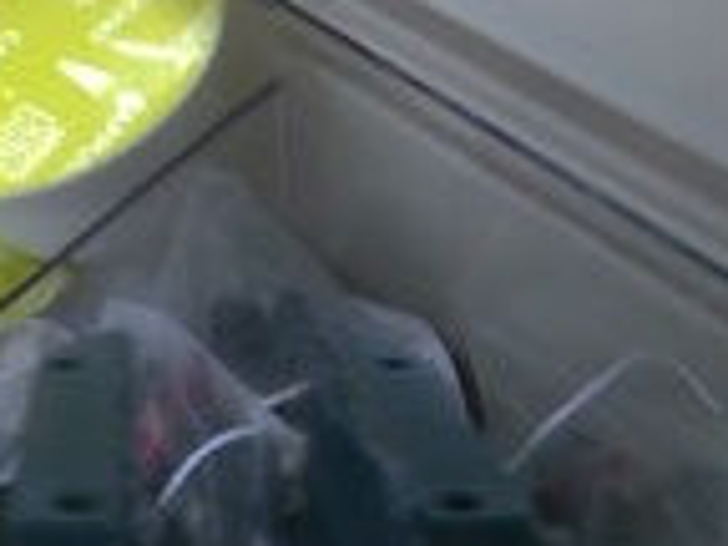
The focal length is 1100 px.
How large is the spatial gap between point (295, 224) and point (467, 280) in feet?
0.112

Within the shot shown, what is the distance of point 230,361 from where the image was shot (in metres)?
0.112

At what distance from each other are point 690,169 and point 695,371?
0.022 meters

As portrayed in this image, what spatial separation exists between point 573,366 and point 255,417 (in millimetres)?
47

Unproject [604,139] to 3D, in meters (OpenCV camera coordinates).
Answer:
(0.022, -0.013, 0.115)

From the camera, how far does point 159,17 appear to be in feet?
0.455

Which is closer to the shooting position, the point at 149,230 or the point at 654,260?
the point at 654,260

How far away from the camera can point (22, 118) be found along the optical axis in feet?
0.431

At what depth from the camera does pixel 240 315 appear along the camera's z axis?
0.114m

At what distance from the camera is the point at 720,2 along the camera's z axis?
0.100 metres

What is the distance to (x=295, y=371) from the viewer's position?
4.18 inches

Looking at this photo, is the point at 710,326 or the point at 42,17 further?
the point at 42,17

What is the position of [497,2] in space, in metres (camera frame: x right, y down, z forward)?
(0.012, -0.026, 0.116)

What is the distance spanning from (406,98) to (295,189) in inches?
1.29

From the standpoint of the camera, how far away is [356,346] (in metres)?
0.104

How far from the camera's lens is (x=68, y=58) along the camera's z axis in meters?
0.136

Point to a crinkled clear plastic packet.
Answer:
(245, 295)

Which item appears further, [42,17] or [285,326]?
[42,17]
